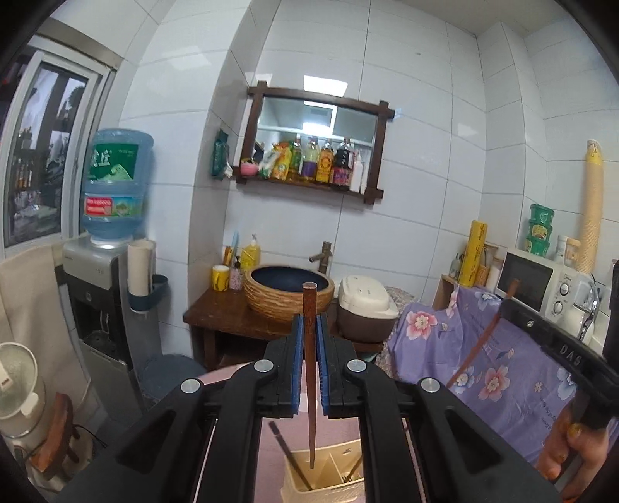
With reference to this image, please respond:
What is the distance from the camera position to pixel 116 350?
0.627 metres

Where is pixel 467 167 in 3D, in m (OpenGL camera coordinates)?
(0.962, 0.562, -1.139)

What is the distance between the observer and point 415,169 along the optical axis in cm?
115.0

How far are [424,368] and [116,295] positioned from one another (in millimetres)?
1159

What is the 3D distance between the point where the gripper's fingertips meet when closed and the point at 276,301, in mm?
732

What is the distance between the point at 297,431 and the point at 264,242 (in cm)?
95.6

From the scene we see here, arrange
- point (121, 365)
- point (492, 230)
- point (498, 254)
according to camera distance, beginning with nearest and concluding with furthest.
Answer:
1. point (121, 365)
2. point (498, 254)
3. point (492, 230)

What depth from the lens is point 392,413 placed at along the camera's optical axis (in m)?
0.054

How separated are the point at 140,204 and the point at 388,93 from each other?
1334mm

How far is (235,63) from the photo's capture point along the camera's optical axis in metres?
0.742

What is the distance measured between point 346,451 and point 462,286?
1.126 metres

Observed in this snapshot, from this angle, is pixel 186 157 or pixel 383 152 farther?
pixel 383 152

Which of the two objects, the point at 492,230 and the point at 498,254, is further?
the point at 492,230

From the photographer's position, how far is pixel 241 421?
0.169 ft

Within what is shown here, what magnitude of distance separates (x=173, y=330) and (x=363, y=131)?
135.5 centimetres

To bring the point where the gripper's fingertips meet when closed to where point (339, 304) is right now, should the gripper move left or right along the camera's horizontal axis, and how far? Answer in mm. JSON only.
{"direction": "right", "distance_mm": 108}

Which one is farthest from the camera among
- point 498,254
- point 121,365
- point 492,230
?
point 492,230

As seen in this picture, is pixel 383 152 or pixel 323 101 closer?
pixel 323 101

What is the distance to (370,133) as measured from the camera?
1114 millimetres

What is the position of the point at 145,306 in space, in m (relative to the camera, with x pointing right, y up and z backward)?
(-0.559, -0.160, -0.656)

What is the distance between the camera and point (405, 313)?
0.926 meters

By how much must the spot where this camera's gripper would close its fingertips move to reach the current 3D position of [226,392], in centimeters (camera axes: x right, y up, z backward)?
(-2.6, -0.7, 6.7)

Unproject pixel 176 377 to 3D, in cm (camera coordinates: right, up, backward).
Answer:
(-54.4, -48.0, -77.0)

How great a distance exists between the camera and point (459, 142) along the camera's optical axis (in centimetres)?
110.2

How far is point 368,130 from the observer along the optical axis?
111.1 centimetres

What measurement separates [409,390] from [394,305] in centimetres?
88.9

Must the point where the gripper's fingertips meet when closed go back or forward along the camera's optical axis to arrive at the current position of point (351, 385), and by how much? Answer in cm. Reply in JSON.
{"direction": "back", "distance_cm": 5.8}
